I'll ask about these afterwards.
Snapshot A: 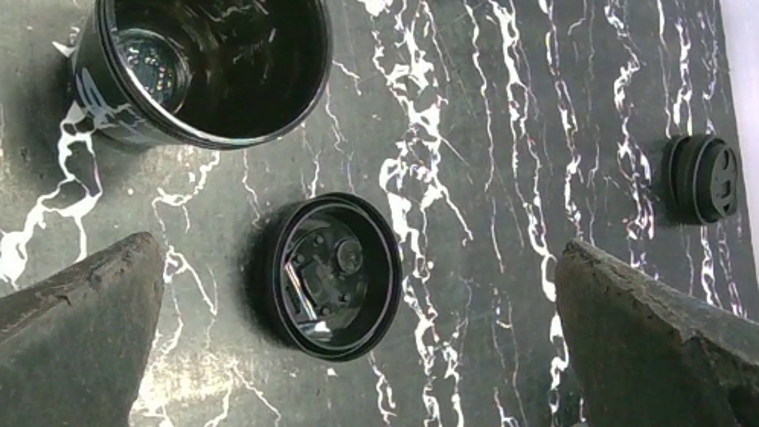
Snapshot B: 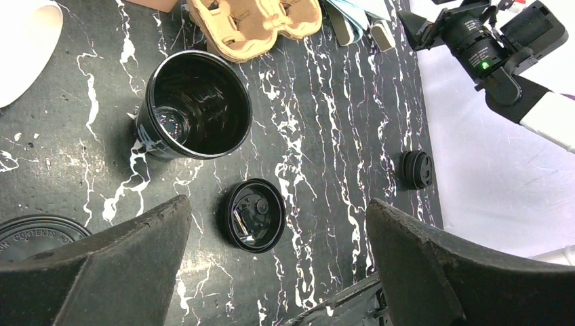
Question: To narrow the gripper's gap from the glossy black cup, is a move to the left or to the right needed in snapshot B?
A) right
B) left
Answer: B

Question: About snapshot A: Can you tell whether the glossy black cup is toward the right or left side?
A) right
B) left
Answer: B

